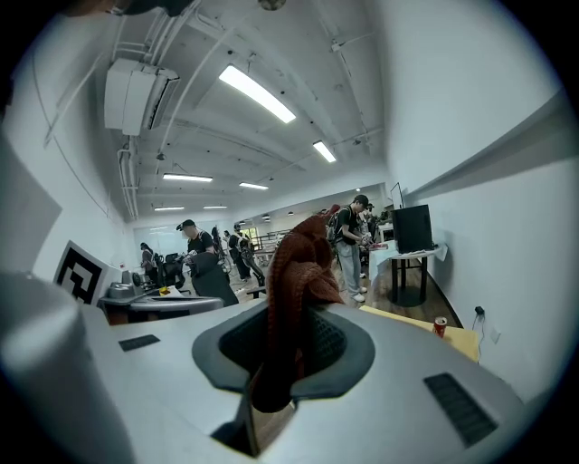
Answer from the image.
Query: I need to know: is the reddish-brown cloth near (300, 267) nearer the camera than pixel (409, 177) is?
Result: Yes
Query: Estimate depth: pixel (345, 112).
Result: 2.20 m
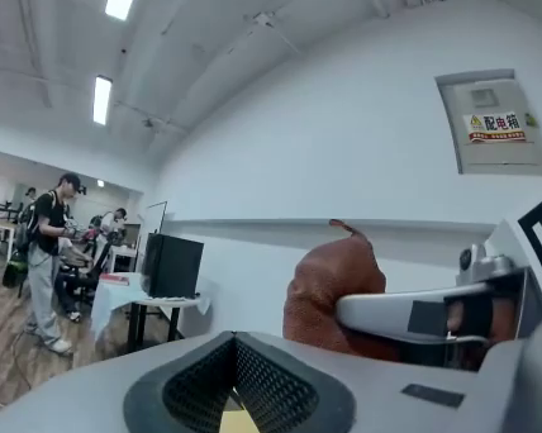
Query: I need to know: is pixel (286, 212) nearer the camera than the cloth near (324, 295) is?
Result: No
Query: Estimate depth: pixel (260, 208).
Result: 1.43 m
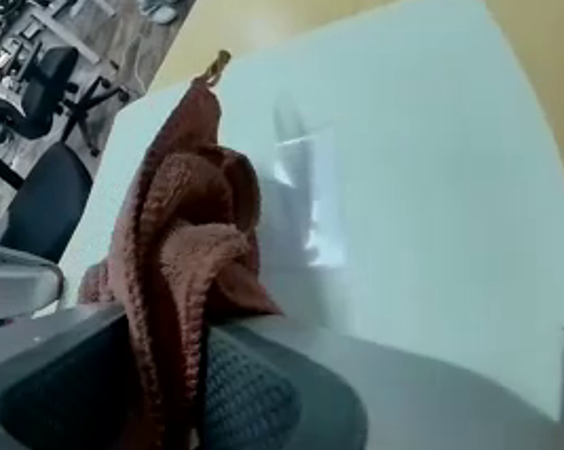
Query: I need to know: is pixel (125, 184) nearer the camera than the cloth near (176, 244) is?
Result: No
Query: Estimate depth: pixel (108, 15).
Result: 2.35 m
